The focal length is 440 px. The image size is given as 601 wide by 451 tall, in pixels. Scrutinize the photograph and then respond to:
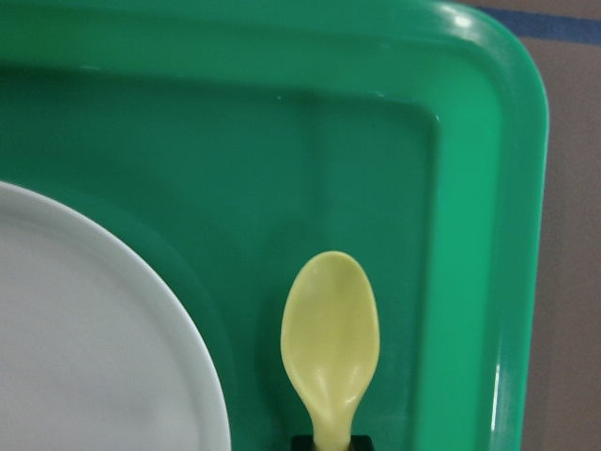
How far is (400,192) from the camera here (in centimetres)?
16.8

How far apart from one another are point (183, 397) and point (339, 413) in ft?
0.182

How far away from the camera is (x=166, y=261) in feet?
0.526

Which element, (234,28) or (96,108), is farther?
(96,108)

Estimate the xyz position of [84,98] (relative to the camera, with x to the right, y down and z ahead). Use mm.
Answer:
(-76, -46, 153)

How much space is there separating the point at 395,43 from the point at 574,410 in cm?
16.4

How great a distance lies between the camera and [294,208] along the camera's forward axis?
164 mm

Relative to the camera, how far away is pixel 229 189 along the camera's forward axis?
0.161m

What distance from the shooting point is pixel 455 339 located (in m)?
0.160

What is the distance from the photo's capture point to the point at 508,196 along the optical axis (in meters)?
0.143

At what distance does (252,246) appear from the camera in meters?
0.163

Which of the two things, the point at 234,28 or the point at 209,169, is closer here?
the point at 234,28

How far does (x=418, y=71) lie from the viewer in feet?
0.488

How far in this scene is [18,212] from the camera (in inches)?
5.52

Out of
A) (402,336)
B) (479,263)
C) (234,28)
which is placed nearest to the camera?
(234,28)

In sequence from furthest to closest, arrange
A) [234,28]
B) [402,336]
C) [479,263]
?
[402,336] → [479,263] → [234,28]

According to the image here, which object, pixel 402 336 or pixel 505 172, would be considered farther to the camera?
pixel 402 336

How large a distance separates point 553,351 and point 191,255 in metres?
0.151

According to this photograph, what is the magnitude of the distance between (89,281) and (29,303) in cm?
2.2

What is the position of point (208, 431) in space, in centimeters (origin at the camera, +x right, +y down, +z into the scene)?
(-3.2, 7.0, 15.0)

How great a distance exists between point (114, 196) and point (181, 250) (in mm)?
30

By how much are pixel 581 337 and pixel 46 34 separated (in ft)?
0.743

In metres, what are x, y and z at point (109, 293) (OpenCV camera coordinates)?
(-0.065, 0.022, 0.149)
